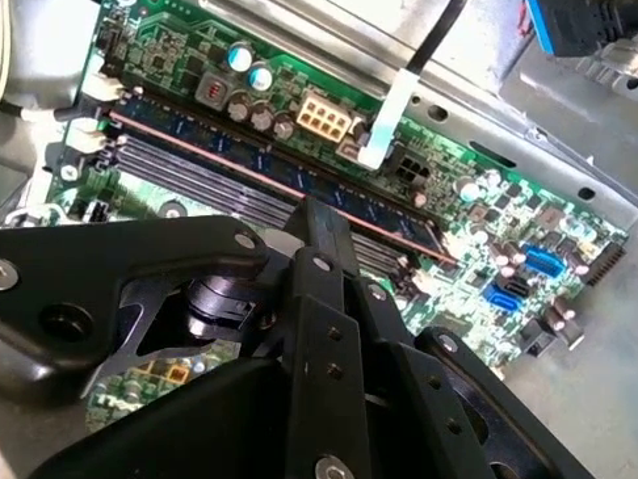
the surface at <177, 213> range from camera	218 mm
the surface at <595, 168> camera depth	157 mm
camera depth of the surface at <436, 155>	216 mm
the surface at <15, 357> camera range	61 mm
